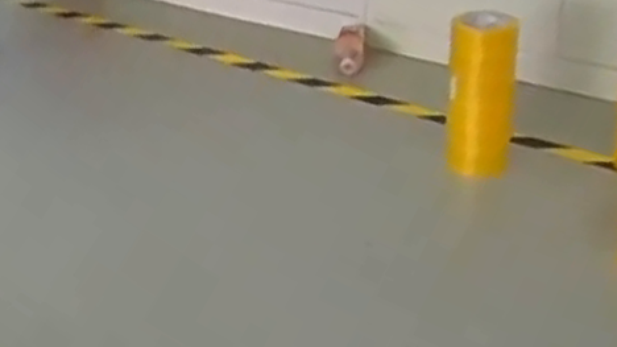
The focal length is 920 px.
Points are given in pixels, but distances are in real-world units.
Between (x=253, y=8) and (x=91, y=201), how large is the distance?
65.6 cm

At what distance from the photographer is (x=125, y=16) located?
2667 mm

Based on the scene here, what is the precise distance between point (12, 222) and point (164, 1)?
0.776m

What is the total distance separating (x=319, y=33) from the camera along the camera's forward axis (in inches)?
89.73

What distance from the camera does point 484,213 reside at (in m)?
1.922

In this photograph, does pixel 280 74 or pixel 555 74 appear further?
pixel 280 74

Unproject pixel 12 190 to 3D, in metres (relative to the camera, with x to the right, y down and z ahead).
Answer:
(-0.720, 0.045, 2.189)

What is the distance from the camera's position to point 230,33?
2.520m

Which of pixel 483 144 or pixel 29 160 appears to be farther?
pixel 29 160

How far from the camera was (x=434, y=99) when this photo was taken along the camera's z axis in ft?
6.193

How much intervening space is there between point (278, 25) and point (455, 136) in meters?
0.851

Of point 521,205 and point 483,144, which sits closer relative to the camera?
point 483,144

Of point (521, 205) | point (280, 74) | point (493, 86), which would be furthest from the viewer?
point (280, 74)

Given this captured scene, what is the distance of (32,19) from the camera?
2418mm

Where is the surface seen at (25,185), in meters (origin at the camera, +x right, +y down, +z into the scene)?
(-0.690, 0.032, 2.199)

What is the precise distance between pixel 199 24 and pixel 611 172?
1263mm

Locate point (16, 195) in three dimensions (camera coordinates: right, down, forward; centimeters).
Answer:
(-71.0, 5.8, 219.0)

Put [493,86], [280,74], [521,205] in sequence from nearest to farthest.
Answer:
[493,86], [521,205], [280,74]

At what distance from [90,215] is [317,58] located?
68.8cm

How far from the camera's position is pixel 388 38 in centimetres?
219.3

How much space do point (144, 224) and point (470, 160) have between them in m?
0.932

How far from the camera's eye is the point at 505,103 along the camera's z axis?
1.576 metres

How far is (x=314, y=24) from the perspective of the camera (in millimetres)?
2276
